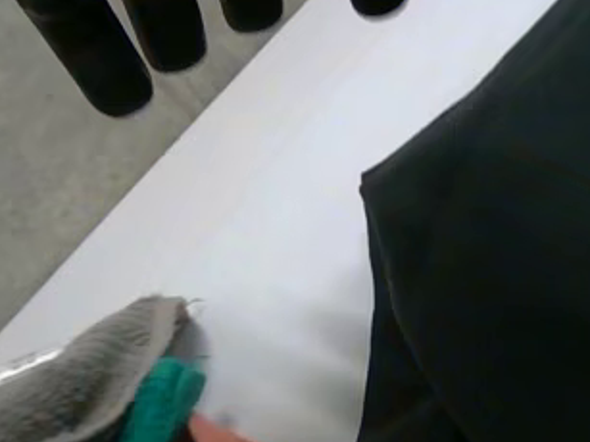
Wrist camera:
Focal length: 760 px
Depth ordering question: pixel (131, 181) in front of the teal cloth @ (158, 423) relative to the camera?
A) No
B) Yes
A
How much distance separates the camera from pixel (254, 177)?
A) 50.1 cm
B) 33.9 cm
A
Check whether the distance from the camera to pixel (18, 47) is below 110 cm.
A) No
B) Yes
B
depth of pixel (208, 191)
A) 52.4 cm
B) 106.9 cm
A
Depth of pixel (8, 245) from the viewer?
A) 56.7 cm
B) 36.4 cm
A
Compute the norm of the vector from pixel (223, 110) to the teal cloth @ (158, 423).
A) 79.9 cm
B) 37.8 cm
B
